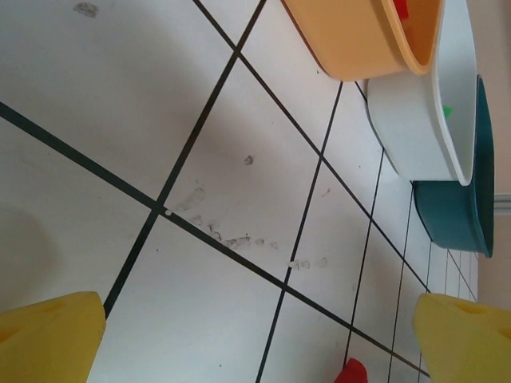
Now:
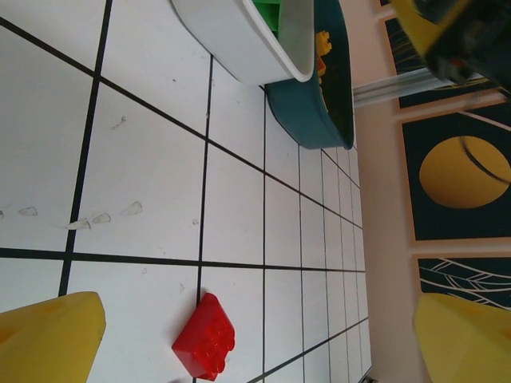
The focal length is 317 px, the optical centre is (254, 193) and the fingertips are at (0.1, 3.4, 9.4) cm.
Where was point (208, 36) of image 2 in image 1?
[389, 134]
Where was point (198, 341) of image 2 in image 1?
out of view
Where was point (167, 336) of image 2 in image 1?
out of view
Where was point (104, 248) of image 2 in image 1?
[302, 289]
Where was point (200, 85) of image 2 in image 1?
[373, 172]
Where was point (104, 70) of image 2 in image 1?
[326, 152]
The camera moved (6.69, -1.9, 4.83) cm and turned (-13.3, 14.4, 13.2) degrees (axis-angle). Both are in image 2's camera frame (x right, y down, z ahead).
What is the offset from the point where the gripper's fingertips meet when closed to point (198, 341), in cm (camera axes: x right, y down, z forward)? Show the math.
Same point in image 1: out of view, so can't triangulate
Depth ≈ 20.1 cm
Right of the camera = (x − centre x) × depth ÷ focal length = (198 − 254) × 20.1 ÷ 317 = -3.6 cm
Down from the camera = (y − centre y) × depth ÷ focal length = (341 − 193) × 20.1 ÷ 317 = 9.4 cm
From the fingertips = (right, down, depth) − fingertips = (-3.6, 9.4, 20.1) − (0.1, 3.4, 9.4) = (-3.7, 6.0, 10.7) cm
Is that point where the fingertips would close? no
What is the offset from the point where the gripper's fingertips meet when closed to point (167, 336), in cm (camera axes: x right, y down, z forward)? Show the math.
Same point in image 1: out of view, so can't triangulate
Depth ≈ 20.0 cm
Right of the camera = (x − centre x) × depth ÷ focal length = (167 − 254) × 20.0 ÷ 317 = -5.5 cm
Down from the camera = (y − centre y) × depth ÷ focal length = (336 − 193) × 20.0 ÷ 317 = 9.0 cm
From the fingertips = (right, down, depth) − fingertips = (-5.5, 9.0, 20.0) − (0.1, 3.4, 9.4) = (-5.6, 5.6, 10.6) cm
Is that point where the fingertips would close? no
